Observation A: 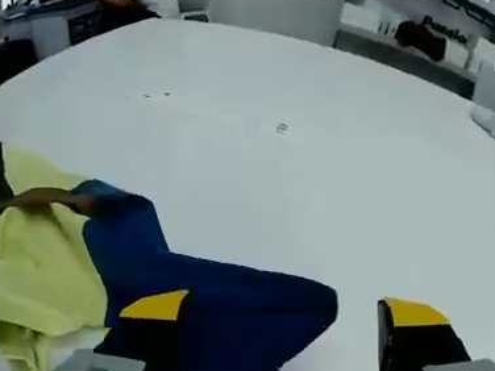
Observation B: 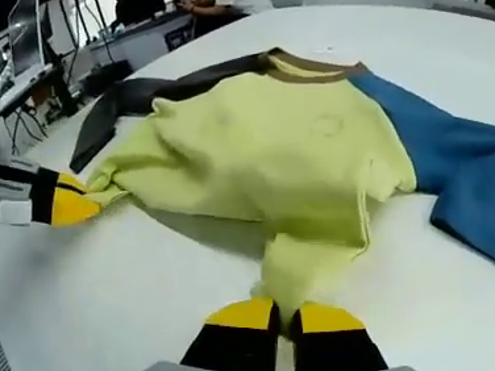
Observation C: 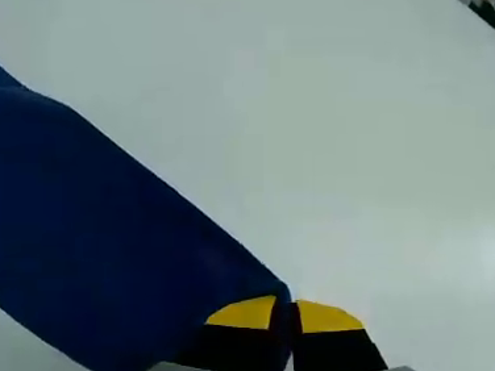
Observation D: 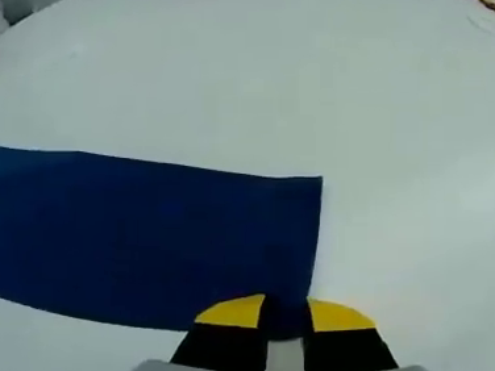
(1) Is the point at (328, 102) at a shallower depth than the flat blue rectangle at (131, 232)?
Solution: No.
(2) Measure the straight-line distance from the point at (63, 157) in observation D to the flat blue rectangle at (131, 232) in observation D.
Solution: Somewhere around 0.102 metres.
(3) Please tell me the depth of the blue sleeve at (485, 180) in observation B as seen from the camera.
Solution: That's 0.136 metres.
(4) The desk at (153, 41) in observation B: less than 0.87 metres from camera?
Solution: No.
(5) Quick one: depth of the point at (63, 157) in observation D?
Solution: Roughly 0.183 metres.
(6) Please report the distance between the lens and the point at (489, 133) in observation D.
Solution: I'd say 0.174 metres.
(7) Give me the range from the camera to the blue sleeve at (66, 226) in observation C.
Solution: 0.110 metres.
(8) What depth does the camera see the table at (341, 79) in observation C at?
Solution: About 0.197 metres.
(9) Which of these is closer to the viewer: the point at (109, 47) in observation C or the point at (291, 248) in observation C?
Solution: Should be the point at (291, 248) in observation C.
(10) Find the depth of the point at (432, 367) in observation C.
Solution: Maybe 0.115 metres.
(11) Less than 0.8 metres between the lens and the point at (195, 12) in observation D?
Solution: Yes.
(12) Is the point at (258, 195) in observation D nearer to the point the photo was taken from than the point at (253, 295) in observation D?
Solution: No.
